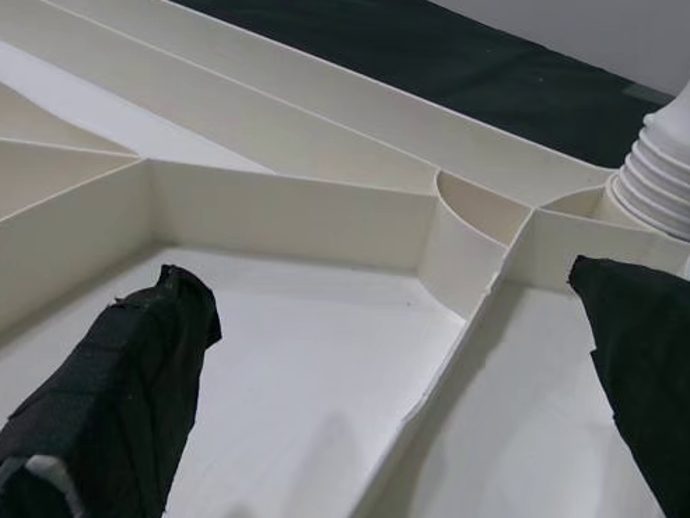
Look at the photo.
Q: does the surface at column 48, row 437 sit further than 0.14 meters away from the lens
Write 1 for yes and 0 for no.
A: 0
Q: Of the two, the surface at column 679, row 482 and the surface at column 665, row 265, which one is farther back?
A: surface at column 665, row 265
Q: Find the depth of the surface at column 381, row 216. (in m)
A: 0.219
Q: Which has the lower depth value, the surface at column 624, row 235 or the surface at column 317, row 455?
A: surface at column 317, row 455
